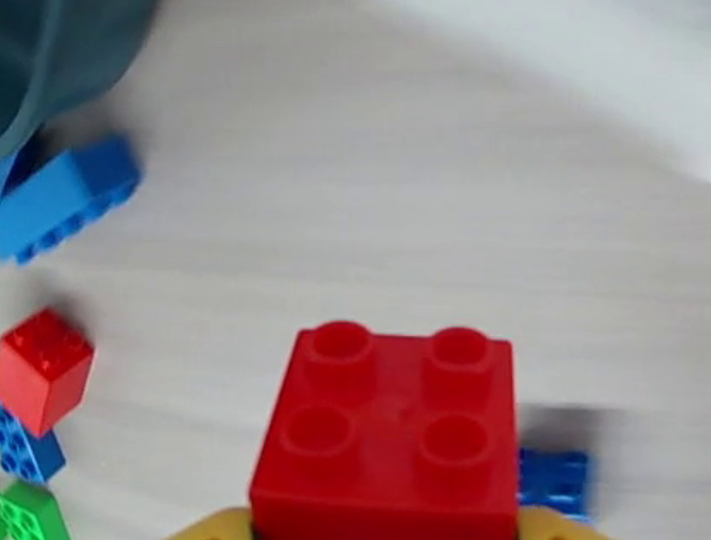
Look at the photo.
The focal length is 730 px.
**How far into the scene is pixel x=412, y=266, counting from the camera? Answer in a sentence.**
The distance from the camera to pixel x=412, y=266 is 8.8 inches.

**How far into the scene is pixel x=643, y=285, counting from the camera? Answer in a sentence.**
The distance from the camera to pixel x=643, y=285 is 7.8 inches.

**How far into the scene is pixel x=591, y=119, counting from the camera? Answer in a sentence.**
The distance from the camera to pixel x=591, y=119 is 7.3 inches.

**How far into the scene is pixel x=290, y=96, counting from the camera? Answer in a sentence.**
The distance from the camera to pixel x=290, y=96 is 8.5 inches.

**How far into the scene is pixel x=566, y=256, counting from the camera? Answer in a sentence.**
The distance from the camera to pixel x=566, y=256 is 8.0 inches.

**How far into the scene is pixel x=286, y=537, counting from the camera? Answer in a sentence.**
The distance from the camera to pixel x=286, y=537 is 3.2 inches.

